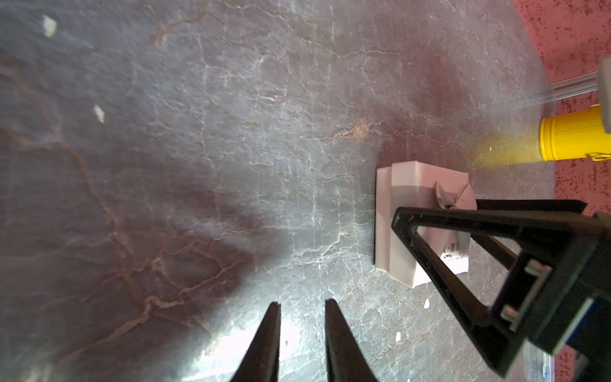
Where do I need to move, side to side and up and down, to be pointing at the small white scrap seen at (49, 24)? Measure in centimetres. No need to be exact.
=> left 9 cm; up 10 cm
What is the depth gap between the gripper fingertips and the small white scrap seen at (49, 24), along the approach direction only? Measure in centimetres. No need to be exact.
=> roughly 3 cm
